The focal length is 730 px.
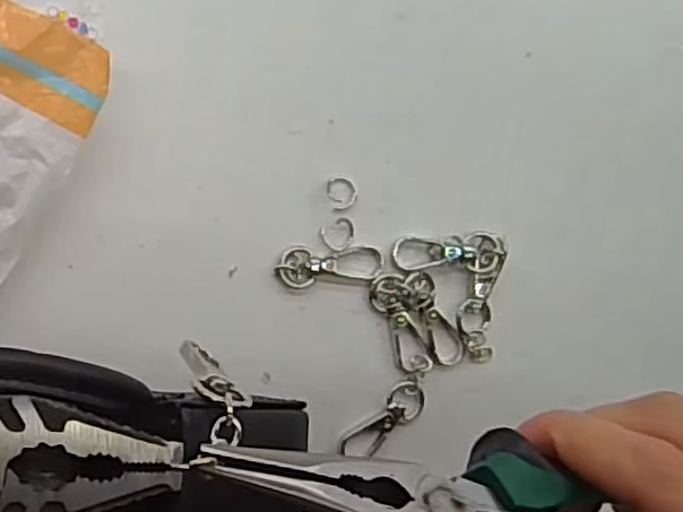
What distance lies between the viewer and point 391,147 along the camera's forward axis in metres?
0.298

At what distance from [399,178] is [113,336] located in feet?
0.406

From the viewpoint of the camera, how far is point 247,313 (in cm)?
27.6

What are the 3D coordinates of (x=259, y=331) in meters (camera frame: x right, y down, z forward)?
(-0.031, 0.029, 0.278)

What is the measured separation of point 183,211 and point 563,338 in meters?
0.162

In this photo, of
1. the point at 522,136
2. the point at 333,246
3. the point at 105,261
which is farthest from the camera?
the point at 522,136

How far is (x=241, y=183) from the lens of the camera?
0.274 meters

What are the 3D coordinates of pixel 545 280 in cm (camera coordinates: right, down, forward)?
(7.6, 1.1, 32.3)

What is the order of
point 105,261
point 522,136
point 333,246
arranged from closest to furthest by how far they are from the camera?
1. point 105,261
2. point 333,246
3. point 522,136

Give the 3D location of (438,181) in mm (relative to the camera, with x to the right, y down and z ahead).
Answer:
(33, -27, 306)

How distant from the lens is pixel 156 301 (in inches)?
10.40

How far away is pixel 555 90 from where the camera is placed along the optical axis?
1.060 feet

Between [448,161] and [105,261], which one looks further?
[448,161]

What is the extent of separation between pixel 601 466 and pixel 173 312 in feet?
0.475

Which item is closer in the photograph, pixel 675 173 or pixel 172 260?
pixel 172 260

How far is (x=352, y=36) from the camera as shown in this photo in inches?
11.45

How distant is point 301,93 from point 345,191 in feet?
0.130

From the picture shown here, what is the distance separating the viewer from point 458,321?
0.303 m

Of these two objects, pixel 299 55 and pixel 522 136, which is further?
pixel 522 136

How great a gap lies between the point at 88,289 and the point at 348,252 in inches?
3.89

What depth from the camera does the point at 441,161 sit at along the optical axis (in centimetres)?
30.6

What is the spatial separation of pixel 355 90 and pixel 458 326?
0.097 meters

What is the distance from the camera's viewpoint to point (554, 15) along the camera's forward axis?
1.047 feet
